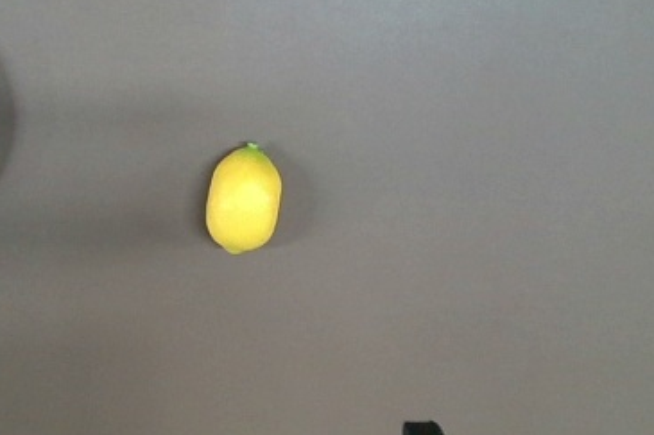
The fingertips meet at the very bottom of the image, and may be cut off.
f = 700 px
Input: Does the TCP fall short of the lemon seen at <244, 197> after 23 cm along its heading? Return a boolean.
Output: true
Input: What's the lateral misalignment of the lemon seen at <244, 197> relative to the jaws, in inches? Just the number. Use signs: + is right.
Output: 0.5
